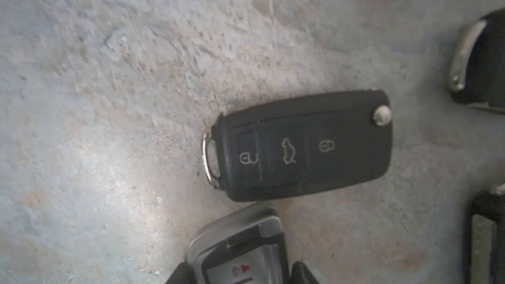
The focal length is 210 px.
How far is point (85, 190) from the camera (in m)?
0.090
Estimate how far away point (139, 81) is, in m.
0.084
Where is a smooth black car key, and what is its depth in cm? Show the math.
Location: (310, 144)
Endpoints: (203, 162), (391, 130)
Span in the image = √((391 - 203)² + (162 - 130)²) = 191 px
Actual span ≈ 7.5 cm
Distance = focal length · actual span / span in the image = 210 · 7.5 / 191 = 8.2 cm
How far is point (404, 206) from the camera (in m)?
0.105
